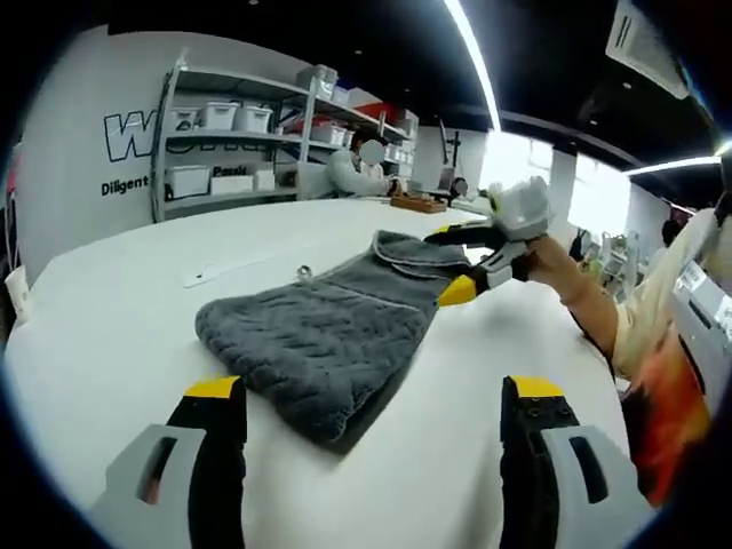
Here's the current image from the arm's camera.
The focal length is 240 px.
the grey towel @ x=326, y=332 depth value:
0.206 m.
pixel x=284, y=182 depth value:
2.771 m.
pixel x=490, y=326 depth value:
0.282 m.
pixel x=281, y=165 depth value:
2.675 m.
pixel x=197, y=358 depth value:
0.169 m.
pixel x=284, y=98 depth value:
2.199 m.
